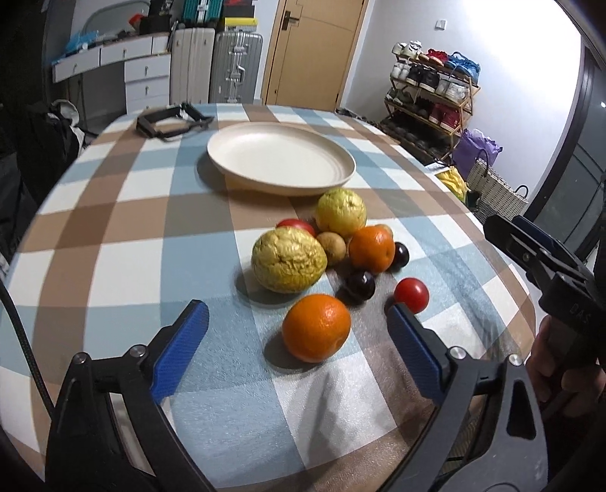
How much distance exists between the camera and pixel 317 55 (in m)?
1.82

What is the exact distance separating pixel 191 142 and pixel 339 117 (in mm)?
440

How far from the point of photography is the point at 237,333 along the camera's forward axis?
0.14 m

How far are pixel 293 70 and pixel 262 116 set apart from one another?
78.08 inches

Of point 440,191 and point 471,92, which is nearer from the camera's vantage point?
point 440,191

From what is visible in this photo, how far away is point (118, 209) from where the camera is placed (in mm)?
192

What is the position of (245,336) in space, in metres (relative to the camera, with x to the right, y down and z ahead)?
(-0.034, 0.066, 0.141)

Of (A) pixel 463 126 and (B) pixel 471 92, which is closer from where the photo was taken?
(B) pixel 471 92

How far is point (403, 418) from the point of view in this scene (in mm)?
111

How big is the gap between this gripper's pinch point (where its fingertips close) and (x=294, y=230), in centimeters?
4.6

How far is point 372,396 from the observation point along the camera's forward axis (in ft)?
0.40

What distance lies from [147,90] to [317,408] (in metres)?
1.86

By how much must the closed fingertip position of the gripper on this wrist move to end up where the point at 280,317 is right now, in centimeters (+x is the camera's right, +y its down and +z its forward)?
(-1.1, 2.2, 2.6)

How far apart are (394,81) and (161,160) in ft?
6.64

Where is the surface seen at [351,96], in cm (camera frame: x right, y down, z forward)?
(61.0, -156.9, 221.7)

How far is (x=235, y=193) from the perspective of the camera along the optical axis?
244mm

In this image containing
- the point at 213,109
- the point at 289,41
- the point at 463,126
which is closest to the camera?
the point at 213,109

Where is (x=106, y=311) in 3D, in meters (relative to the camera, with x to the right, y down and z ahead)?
(-0.140, 0.055, 0.122)

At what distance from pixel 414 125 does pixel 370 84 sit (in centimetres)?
82.8

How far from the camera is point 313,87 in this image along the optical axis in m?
2.10

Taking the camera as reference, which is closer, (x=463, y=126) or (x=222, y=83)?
(x=463, y=126)

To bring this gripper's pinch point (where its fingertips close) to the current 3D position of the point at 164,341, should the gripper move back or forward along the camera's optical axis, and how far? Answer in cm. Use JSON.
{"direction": "back", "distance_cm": 6.0}

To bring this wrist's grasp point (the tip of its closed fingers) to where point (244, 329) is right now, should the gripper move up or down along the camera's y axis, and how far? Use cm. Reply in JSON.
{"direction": "down", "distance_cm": 2.7}

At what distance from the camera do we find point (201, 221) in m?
0.21

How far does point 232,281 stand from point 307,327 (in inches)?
3.03

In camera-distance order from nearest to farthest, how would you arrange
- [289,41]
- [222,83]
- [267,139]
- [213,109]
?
[267,139] < [213,109] < [222,83] < [289,41]

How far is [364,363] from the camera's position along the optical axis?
5.53 inches
